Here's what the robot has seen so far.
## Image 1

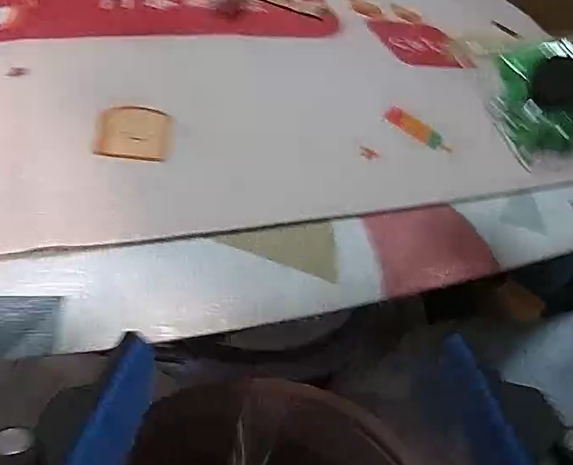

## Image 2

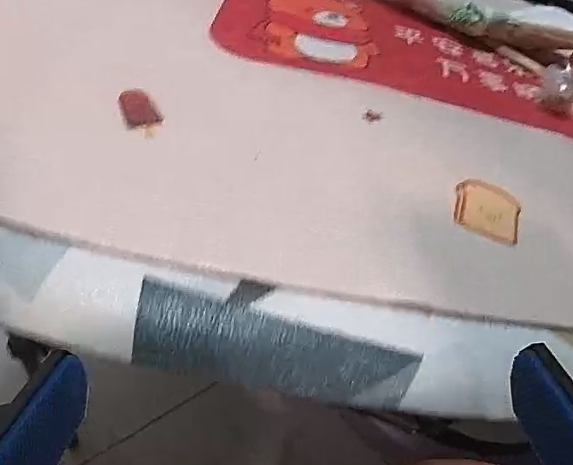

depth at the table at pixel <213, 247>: 22.9 cm
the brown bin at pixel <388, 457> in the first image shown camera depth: 36.7 cm
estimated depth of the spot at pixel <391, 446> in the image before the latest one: 36.3 cm
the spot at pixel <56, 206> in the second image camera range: 22.6 cm
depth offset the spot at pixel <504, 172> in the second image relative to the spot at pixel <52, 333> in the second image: 11.2 cm
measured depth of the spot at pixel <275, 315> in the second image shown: 21.4 cm
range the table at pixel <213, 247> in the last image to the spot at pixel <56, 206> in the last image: 7.6 cm
